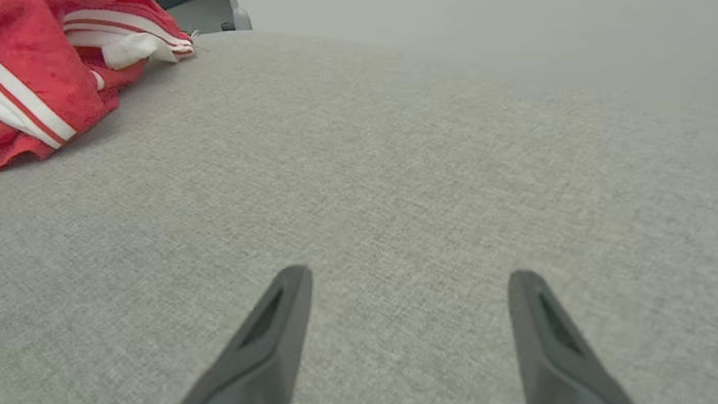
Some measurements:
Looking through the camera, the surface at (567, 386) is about 74 mm away.
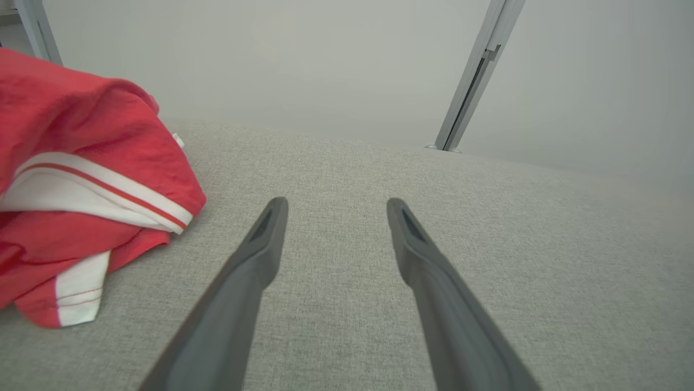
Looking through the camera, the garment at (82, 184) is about 159 mm away.
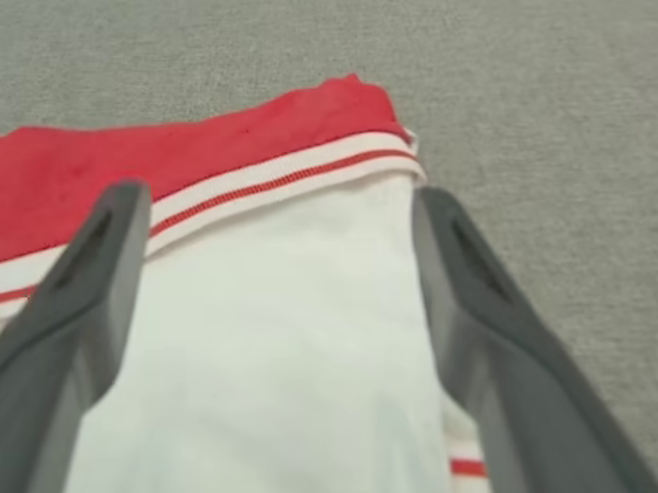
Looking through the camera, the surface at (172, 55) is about 268 mm away.
